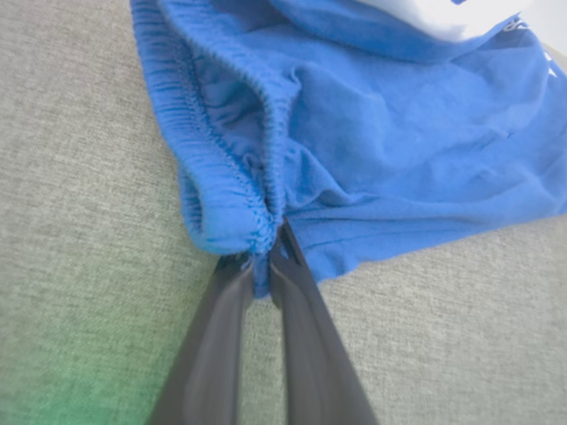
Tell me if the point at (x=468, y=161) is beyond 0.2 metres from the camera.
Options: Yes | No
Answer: No
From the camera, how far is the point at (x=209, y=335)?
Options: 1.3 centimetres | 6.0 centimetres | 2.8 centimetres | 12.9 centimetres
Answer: 6.0 centimetres
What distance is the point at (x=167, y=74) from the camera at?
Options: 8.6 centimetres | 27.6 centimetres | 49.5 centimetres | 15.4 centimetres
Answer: 8.6 centimetres
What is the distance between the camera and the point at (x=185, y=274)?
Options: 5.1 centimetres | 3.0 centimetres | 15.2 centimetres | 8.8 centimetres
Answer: 8.8 centimetres
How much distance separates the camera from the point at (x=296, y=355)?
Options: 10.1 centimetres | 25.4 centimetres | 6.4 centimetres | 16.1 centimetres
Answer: 6.4 centimetres
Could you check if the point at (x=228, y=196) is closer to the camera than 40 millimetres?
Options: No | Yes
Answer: No
